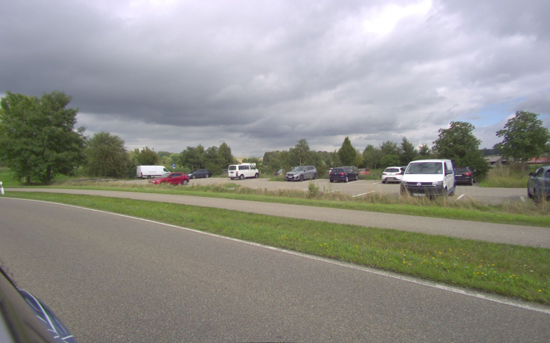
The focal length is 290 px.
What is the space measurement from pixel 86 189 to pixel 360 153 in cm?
5046

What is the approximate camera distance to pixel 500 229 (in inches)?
291

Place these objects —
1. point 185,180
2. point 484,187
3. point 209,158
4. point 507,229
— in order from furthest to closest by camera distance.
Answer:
1. point 209,158
2. point 185,180
3. point 484,187
4. point 507,229

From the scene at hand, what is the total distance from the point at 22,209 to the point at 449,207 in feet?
59.2

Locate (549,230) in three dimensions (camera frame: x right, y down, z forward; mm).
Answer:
(7031, 1470, 7209)

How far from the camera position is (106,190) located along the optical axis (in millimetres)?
25056

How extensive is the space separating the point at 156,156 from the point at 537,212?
206 ft

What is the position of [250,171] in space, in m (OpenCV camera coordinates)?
(-2.73, 0.19, 38.90)

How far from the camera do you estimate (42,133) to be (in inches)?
1241

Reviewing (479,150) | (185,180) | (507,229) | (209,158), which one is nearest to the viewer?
(507,229)

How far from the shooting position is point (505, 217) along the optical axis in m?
8.76

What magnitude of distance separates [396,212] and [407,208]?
0.72 metres

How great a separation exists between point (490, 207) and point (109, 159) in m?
51.4

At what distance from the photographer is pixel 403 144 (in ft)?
175

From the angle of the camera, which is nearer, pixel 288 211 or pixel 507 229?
pixel 507 229

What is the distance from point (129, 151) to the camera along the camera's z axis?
51.0 metres

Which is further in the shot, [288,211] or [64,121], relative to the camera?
[64,121]

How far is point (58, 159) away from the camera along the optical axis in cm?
3266

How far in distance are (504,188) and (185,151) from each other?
42584mm

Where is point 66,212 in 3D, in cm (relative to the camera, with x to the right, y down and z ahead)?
(-798, 159, 1117)

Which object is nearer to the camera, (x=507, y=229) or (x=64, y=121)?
(x=507, y=229)

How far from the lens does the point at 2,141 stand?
31241 mm

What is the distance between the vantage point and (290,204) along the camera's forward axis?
13.5m
